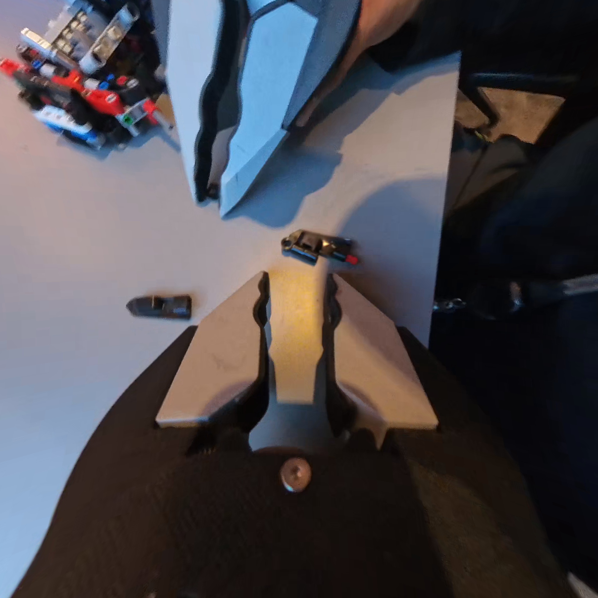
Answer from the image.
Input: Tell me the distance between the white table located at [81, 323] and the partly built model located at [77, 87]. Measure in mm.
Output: Best guess: 144 mm.
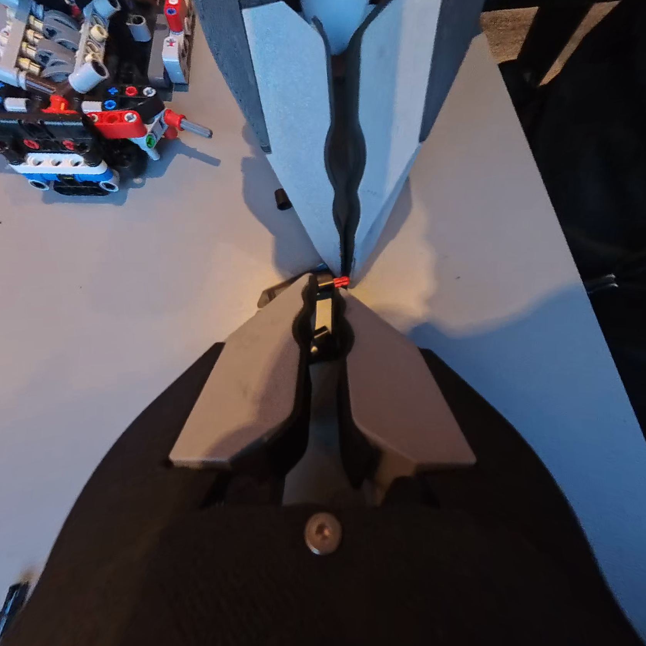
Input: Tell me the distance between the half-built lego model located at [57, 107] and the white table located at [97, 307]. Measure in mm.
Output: Best guess: 91 mm.
